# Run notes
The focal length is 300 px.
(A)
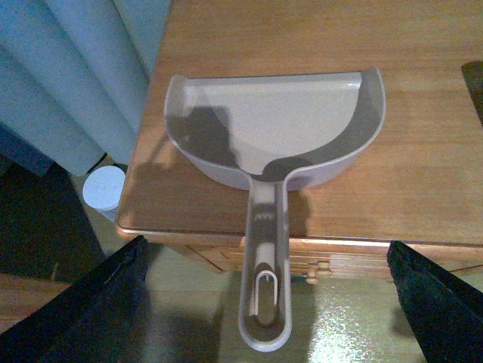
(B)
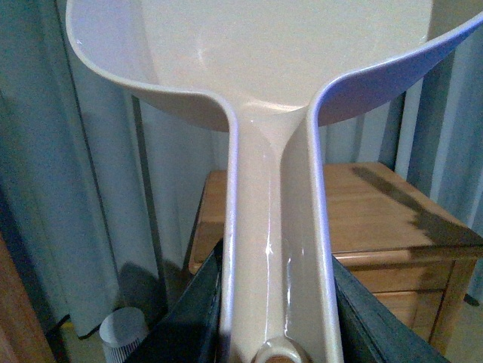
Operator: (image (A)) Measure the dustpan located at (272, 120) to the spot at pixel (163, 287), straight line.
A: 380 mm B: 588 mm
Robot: B
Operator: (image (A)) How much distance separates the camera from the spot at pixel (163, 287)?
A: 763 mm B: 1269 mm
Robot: A
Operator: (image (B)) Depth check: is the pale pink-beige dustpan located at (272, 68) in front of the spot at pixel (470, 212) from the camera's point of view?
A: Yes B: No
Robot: A
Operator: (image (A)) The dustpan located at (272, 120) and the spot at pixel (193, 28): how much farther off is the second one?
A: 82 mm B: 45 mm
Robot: A
